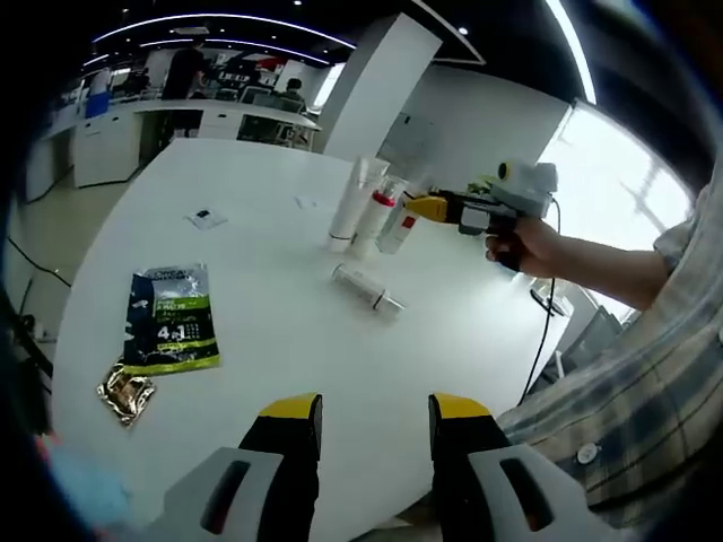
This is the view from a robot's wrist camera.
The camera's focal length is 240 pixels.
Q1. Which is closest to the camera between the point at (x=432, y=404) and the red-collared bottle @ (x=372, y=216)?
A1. That would be the point at (x=432, y=404).

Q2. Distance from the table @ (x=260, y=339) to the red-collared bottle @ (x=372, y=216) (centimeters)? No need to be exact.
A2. Around 27 centimeters, point to point.

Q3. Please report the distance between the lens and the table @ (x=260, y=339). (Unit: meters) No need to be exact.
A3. It's roughly 0.24 meters from the lens.

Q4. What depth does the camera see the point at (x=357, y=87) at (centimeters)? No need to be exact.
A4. Maybe 188 centimeters.

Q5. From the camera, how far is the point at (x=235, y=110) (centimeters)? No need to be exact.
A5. Maybe 141 centimeters.

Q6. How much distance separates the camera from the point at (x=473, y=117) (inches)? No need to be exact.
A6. That's 87 inches.

